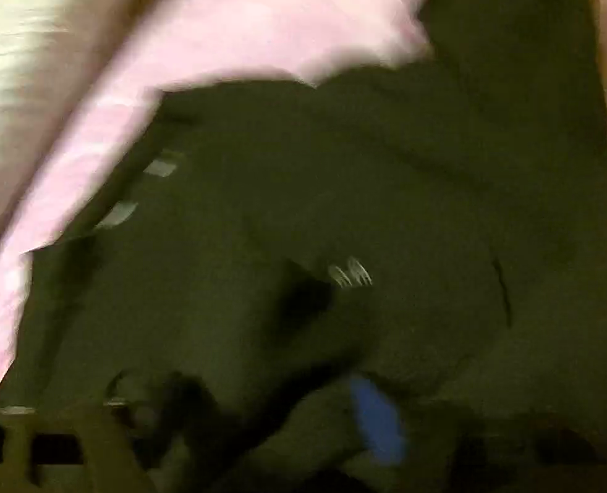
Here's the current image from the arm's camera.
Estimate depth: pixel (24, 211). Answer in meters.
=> Around 0.358m.
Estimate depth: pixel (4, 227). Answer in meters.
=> 0.370m from the camera.
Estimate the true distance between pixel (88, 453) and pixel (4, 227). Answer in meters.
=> That's roughly 0.394m.
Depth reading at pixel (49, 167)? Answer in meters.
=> About 0.380m.
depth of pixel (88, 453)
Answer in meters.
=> Somewhere near 0.068m.
